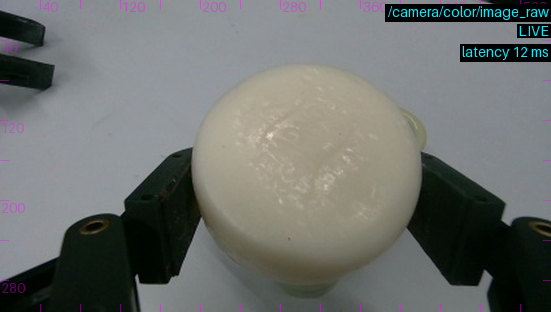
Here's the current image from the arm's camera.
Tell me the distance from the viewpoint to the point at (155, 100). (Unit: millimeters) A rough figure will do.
239
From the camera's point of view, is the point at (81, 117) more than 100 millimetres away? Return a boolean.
true
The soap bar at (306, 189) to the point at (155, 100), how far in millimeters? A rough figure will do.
208
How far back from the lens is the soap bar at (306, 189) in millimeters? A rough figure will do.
70
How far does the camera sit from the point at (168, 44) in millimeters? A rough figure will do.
281
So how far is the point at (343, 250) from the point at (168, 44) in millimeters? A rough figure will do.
281
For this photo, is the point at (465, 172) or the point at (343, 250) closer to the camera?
point at (343, 250)
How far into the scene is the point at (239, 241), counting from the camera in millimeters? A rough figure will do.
68
